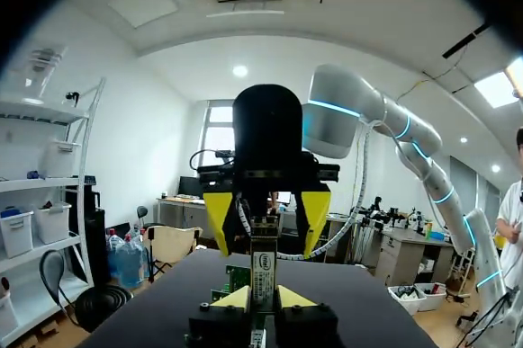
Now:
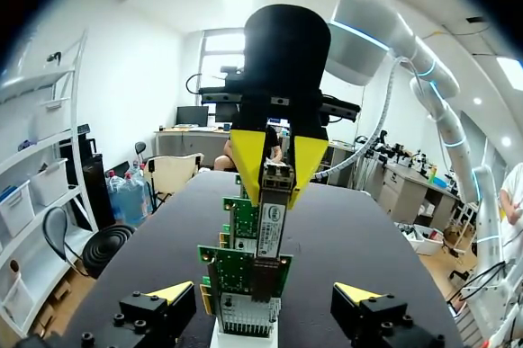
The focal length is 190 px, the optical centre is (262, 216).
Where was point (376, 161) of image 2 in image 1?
[373, 229]
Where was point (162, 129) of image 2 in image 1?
[164, 196]
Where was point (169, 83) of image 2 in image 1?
[173, 151]
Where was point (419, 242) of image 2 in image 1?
[422, 300]
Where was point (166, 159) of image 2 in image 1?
[166, 229]
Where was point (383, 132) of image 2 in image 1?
[378, 199]
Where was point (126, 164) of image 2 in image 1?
[127, 225]
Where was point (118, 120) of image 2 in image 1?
[123, 179]
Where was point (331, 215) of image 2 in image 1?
[324, 293]
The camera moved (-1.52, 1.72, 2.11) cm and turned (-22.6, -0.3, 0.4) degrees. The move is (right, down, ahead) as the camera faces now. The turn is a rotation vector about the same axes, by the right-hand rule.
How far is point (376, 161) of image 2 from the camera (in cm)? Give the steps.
In image 1: (373, 229)
Lens distortion: too large to triangulate
Depth by eye ≈ 194.1 cm
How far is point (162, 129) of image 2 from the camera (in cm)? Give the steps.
In image 1: (164, 196)
Lens distortion: too large to triangulate
Depth by eye ≈ 228.3 cm
